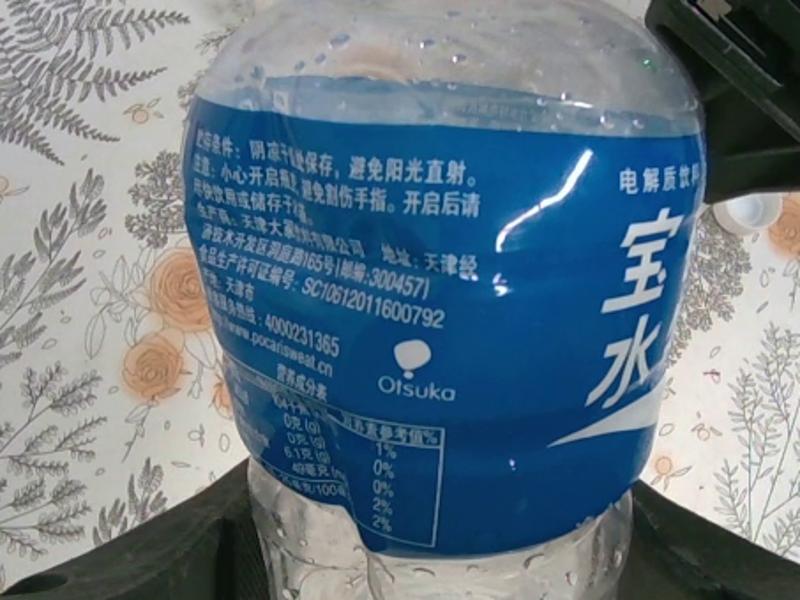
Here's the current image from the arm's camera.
**If the photo were a map with north at the top, would the bottle at 444,172 be north of the blue label at 444,300?
[A] no
[B] yes**
B

**Were the photo printed and hung upside down on a wall, which of the bottle at 444,172 or the blue label at 444,300 would be seen nearer the ceiling?
[A] the bottle
[B] the blue label**
B

